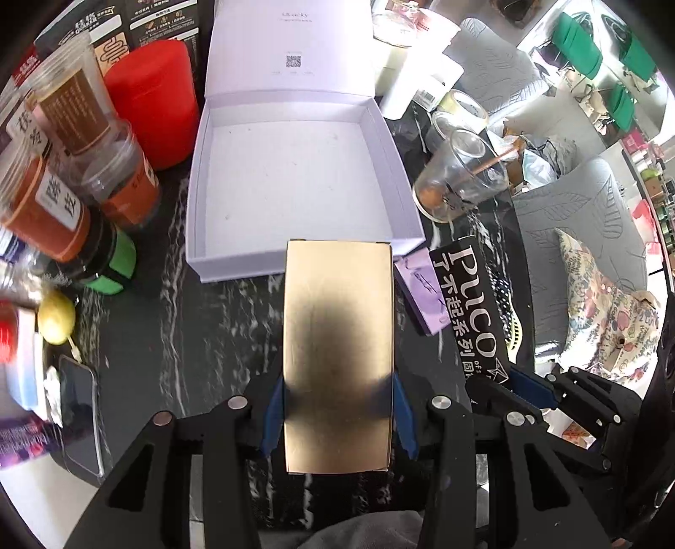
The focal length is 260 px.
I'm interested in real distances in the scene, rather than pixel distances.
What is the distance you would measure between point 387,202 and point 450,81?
30.7 centimetres

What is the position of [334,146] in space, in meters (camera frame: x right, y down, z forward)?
(-0.003, -0.186, 0.312)

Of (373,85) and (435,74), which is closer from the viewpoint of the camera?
(373,85)

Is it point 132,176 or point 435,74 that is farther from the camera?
point 435,74

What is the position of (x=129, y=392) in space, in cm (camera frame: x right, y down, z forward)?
(-22.0, 11.3, 19.3)

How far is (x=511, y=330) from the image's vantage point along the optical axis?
29.6 centimetres

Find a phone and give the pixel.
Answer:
(80, 405)

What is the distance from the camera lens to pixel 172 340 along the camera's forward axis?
22.0cm

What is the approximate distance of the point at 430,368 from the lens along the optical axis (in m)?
0.275

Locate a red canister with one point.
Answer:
(154, 105)

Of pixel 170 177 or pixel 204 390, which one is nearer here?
pixel 204 390

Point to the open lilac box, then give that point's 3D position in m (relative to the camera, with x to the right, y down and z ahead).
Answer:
(295,178), at (-0.049, -0.128, 0.287)

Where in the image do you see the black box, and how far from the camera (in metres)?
(471, 308), 0.132 metres

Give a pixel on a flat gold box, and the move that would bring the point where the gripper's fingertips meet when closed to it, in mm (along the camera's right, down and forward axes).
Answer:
(338,350), offset (1, -10, -33)

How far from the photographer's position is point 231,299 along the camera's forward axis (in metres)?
0.244

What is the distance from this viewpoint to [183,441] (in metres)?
0.060

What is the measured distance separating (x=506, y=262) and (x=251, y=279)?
36.9cm

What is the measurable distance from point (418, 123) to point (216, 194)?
354 mm

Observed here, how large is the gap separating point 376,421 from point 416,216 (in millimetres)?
211

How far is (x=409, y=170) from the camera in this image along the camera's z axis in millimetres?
337

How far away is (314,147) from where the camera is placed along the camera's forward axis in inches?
11.96

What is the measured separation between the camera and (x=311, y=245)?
0.337 ft
